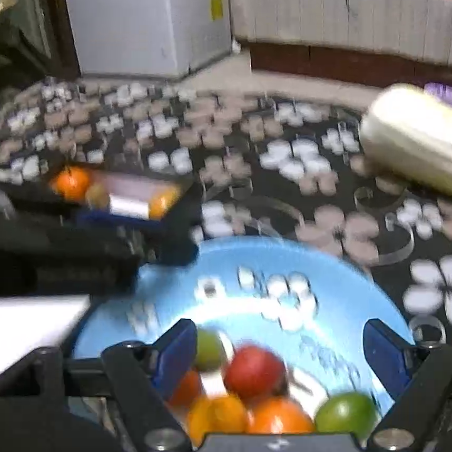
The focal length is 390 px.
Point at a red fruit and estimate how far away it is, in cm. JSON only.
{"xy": [254, 372], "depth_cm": 20.3}
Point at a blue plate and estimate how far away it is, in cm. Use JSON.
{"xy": [290, 298], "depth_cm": 27.3}
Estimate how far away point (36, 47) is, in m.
1.19
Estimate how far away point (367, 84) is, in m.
1.71
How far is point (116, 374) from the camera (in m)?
0.07
